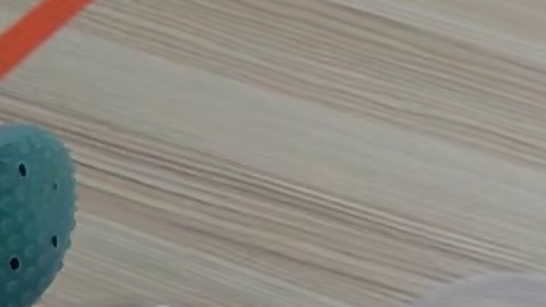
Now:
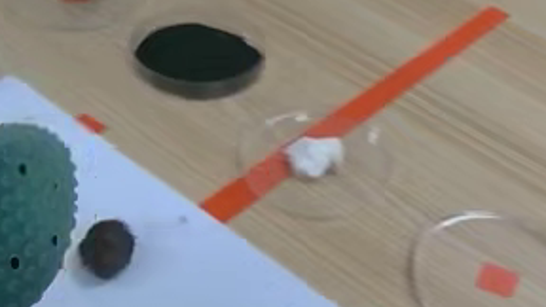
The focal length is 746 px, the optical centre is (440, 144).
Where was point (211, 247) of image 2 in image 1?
out of view
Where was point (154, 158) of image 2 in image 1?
out of view
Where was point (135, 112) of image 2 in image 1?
out of view
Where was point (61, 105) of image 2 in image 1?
out of view
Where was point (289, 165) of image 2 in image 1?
out of view
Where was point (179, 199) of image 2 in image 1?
out of view
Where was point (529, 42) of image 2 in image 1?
out of view
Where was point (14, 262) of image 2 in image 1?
on the gripper
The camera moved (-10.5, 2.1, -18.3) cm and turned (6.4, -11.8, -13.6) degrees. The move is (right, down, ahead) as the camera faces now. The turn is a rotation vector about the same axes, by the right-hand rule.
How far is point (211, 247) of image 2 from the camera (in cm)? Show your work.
Match in image 1: out of view, so can't triangulate
Estimated depth ≈ 39.1 cm
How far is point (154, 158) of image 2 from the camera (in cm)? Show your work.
Match in image 1: out of view, so can't triangulate
Estimated depth ≈ 43.0 cm
